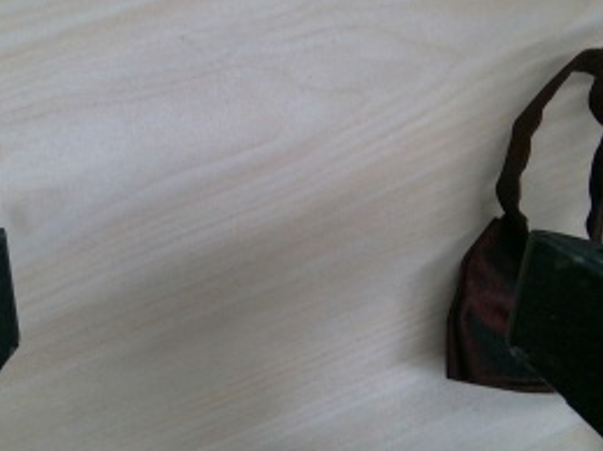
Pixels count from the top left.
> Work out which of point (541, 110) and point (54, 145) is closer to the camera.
point (54, 145)
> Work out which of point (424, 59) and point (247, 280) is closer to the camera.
point (247, 280)
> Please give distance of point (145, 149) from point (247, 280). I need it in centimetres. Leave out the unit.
5.4
